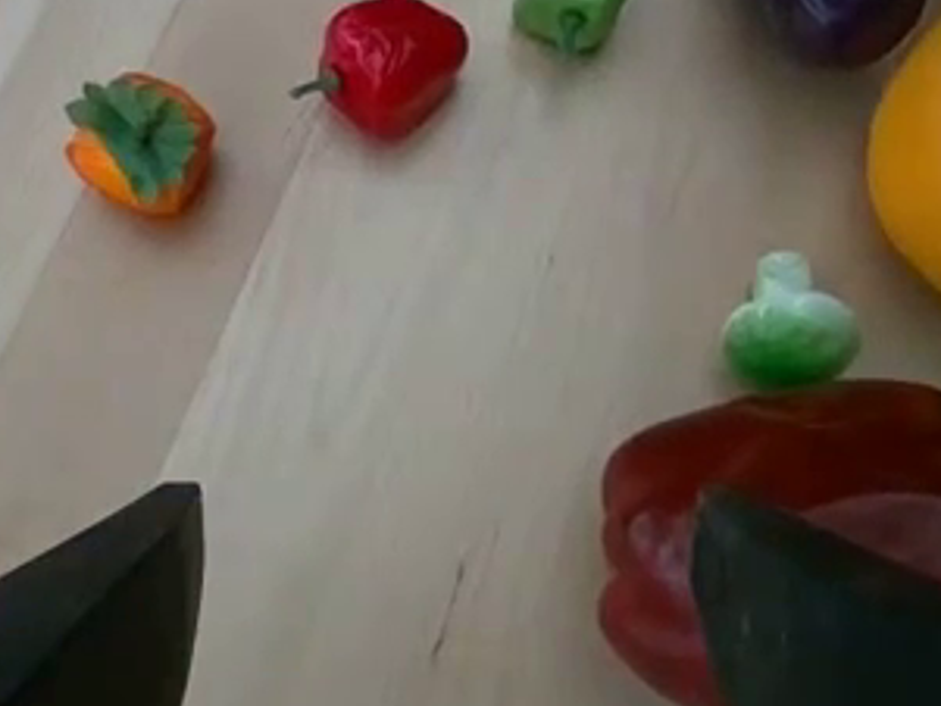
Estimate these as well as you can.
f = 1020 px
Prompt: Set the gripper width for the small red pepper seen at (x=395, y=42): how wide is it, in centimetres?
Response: About 3.3 centimetres.

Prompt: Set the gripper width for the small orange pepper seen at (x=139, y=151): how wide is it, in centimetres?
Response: About 3.4 centimetres.

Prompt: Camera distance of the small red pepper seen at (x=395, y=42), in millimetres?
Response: About 242 millimetres.

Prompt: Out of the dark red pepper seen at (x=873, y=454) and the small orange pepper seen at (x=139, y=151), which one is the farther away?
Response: The small orange pepper.

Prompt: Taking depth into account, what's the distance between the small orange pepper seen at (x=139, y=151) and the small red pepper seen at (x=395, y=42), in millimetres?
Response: About 66 millimetres.

